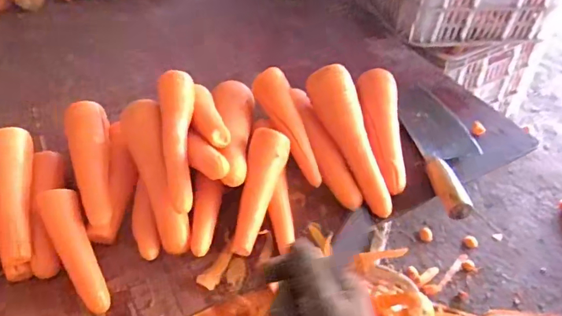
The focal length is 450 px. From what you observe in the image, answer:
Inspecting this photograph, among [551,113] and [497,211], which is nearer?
[497,211]

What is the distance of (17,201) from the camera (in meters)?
0.52

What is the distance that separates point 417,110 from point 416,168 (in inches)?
3.93

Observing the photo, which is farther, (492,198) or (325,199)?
(492,198)

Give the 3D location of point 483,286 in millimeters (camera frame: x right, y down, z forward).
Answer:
(389, 247, 870)

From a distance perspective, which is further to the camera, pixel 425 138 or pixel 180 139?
pixel 425 138

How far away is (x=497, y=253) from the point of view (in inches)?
36.59

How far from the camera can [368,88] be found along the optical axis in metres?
0.67

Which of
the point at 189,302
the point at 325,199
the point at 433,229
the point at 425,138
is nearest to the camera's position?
the point at 189,302

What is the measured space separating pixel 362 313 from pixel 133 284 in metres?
0.28

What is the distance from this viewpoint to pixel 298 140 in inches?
23.00

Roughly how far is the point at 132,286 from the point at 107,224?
0.257 ft

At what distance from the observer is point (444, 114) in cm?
67.0

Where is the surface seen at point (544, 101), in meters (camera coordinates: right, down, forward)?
(0.718, -0.153, 1.234)

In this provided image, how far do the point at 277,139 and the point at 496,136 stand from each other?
32.4cm

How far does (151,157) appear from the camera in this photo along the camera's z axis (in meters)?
0.53

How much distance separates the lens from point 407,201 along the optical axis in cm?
62.0

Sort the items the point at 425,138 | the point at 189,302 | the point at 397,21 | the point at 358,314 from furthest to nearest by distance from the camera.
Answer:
1. the point at 397,21
2. the point at 425,138
3. the point at 189,302
4. the point at 358,314

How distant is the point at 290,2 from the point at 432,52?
1.007ft

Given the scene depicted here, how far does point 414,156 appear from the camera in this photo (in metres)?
0.64

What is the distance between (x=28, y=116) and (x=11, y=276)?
11.88 inches

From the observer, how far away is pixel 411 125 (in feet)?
2.19

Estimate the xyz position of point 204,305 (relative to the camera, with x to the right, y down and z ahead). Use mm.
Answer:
(-82, 159, 489)
